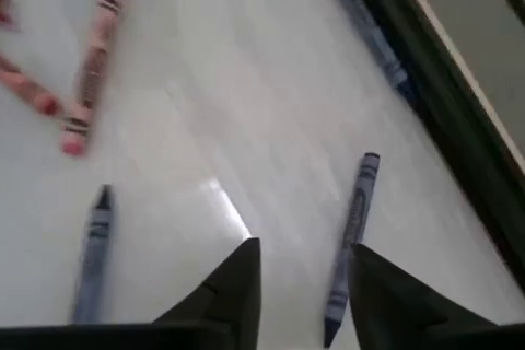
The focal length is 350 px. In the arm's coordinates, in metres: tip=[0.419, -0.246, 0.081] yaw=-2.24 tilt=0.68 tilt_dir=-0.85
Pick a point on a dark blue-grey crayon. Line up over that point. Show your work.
Dark blue-grey crayon: pixel (364, 185)
Going straight down, the gripper lands at: (273, 275)
Error right in the image ≈ 0.046 m
Error up in the image ≈ 0.045 m
Image right, in the arm's axes = (cos(yaw), sin(yaw)) = (cos(-2.24), sin(-2.24)) = (-0.620, -0.784)
Image up, in the arm's axes = (-sin(yaw), cos(yaw)) = (0.784, -0.620)
Move = error right × image right + error up × image up = 0.046 × (-0.620, -0.784) + 0.045 × (0.784, -0.620) = (0.007, -0.064) m
Target = tip + move = (0.419, -0.246) + (0.007, -0.064) = (0.426, -0.310) m
Distance to move = √(0.007² + (-0.064)²) = 0.064 m
Lined up to begin with (within 0.02 m)? 0.064 ≥ 0.02, so no
